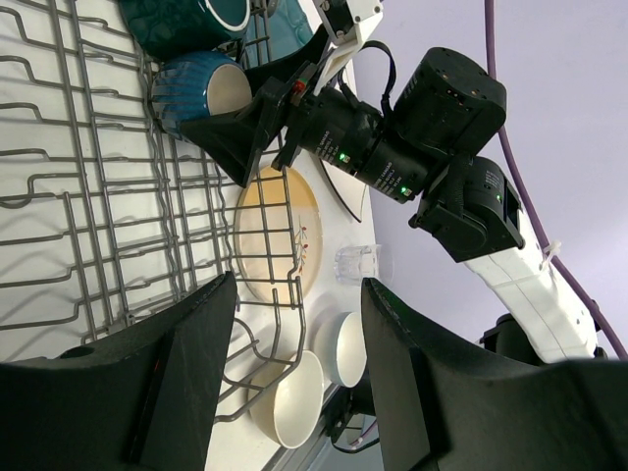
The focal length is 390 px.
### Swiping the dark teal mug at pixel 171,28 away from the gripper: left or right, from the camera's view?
Left.

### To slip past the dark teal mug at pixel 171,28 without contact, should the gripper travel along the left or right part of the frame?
Right.

